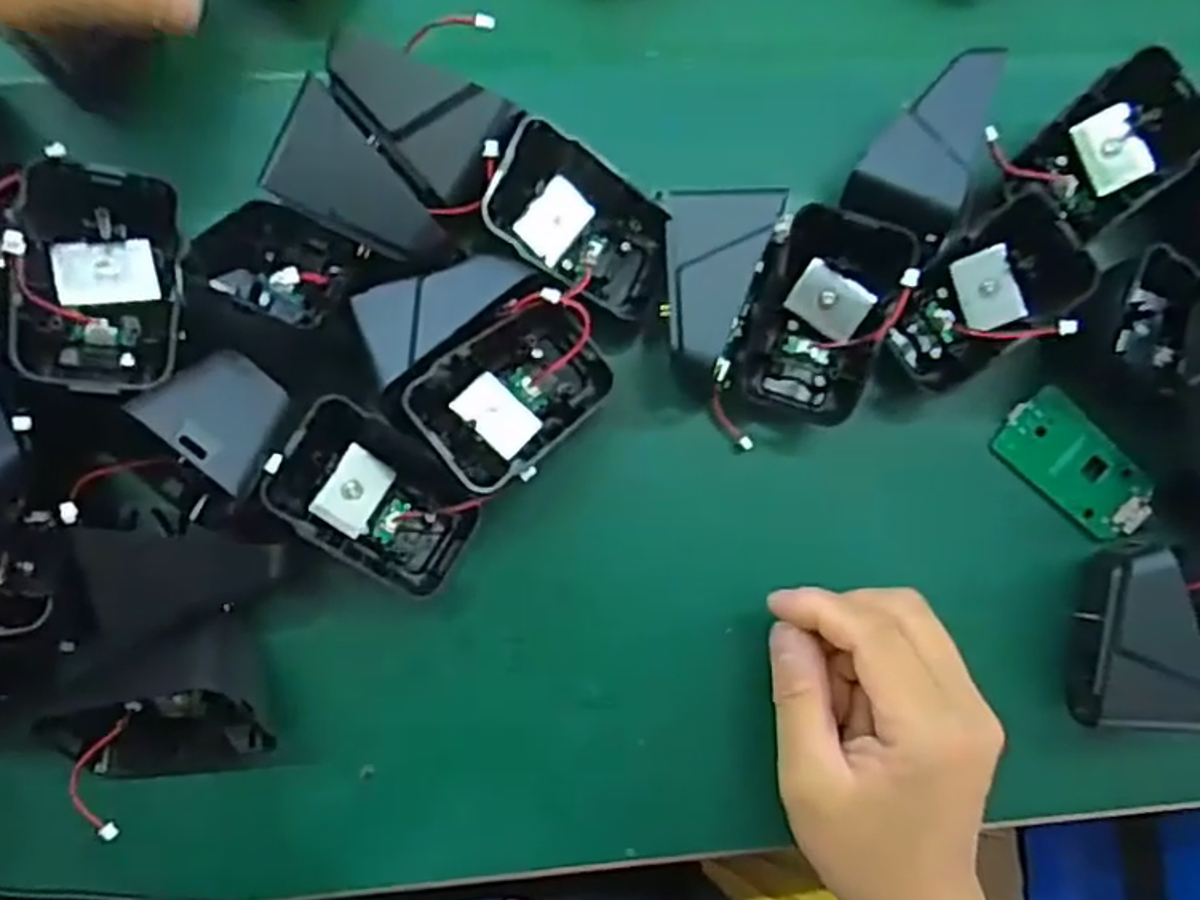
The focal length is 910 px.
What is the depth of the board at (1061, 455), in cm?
34.8
